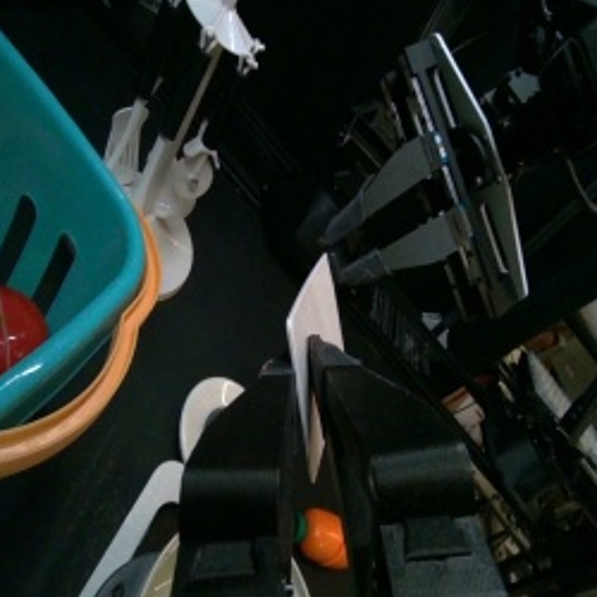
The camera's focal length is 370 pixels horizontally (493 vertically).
depth of point (407, 543) -> approx. 7.0cm
What's the distance to point (237, 442) from the camera position? -> approx. 8.2cm
How far is point (411, 540) to point (254, 442)? -> approx. 3.5cm
Say whether point (261, 502) is located less than 20cm from the camera that shot this. -> yep
For this image, is point (251, 497) less than 9cm away from the camera? -> yep
What's the distance between point (261, 502) and point (407, 543)? -> approx. 2.8cm
